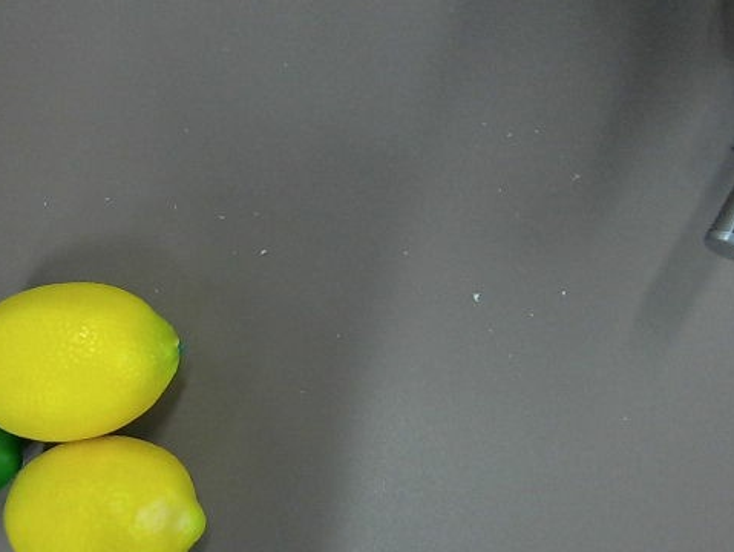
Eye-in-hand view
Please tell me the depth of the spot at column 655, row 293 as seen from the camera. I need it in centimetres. Around 30.9 cm.
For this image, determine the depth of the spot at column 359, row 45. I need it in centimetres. Around 31.3 cm.
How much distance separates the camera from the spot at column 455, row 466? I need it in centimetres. Around 31.9 cm.
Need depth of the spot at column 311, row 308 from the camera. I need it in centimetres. Around 32.1 cm.
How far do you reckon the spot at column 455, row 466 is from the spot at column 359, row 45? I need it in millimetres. Around 192 mm.
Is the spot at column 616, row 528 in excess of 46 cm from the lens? No.
